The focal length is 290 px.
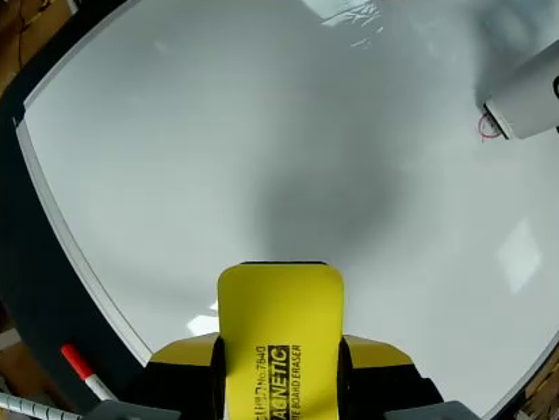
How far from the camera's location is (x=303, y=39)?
0.650 feet

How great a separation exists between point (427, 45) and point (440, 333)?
24.7 cm

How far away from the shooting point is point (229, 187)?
19.5 cm

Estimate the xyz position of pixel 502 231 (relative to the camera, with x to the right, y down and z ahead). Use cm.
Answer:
(19.5, 1.7, 19.3)

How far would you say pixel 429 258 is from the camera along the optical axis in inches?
7.59

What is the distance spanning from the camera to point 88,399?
19.5cm

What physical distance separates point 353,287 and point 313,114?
127mm

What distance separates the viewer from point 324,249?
194 millimetres

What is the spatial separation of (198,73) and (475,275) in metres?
0.28

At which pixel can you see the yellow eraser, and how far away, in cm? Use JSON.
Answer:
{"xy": [278, 351], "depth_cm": 9.3}

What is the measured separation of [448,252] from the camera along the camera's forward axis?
0.19 meters

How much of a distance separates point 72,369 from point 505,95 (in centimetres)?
50.4

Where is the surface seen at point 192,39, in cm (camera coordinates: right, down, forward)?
(-7.2, -14.1, 19.9)

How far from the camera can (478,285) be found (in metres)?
0.19

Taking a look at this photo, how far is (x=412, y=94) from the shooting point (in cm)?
19.6
